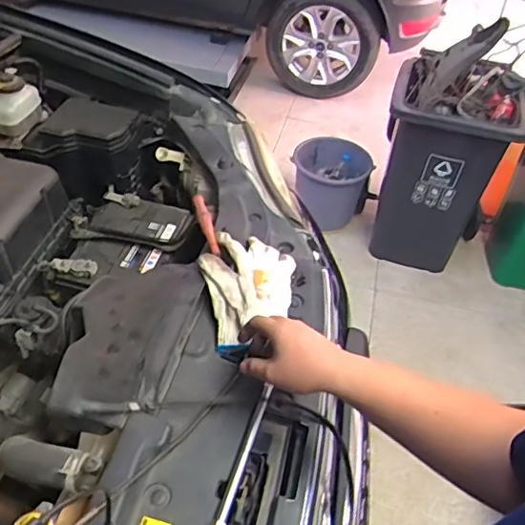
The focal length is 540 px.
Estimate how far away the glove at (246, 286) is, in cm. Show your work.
Edges: (227, 233), (227, 356)
Actual span: about 18.4 cm
Span in the image = 356 - 233 = 123 px
Depth = focal length * actual span / span in the image = 540 * 18.4 / 123 = 80.8 cm
